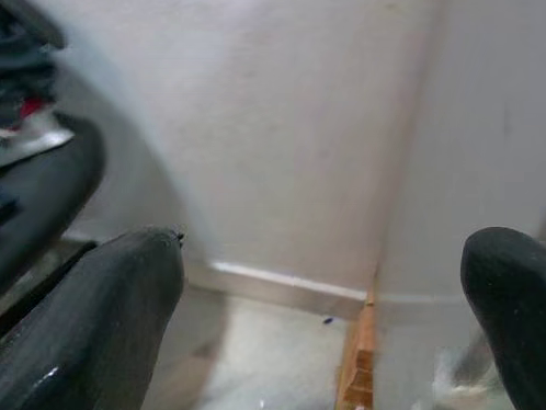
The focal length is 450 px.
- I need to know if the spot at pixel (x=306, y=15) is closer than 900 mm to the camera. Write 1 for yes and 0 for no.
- 1
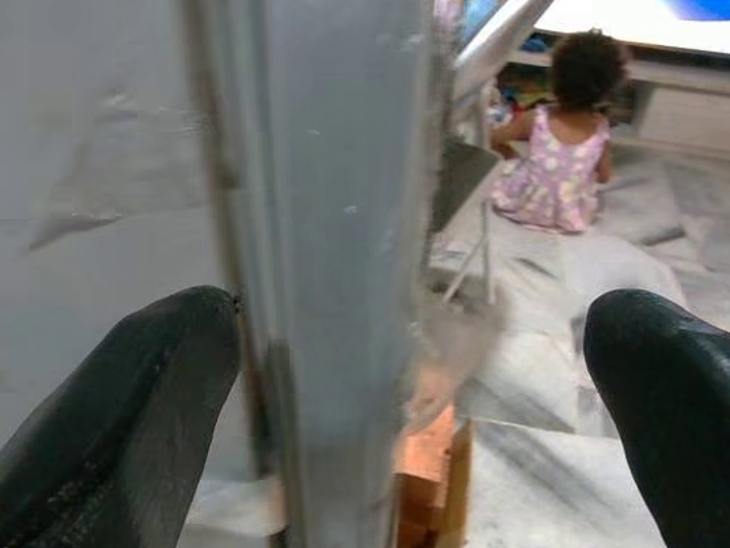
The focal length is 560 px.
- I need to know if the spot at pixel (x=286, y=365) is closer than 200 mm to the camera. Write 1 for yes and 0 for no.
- 1
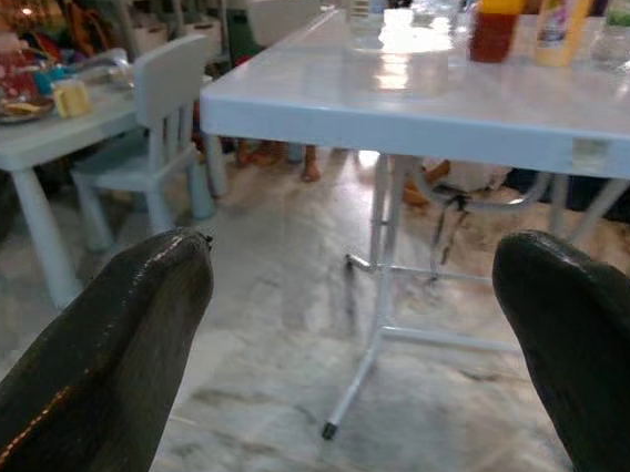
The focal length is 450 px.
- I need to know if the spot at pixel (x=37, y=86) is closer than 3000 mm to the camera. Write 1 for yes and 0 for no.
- 1
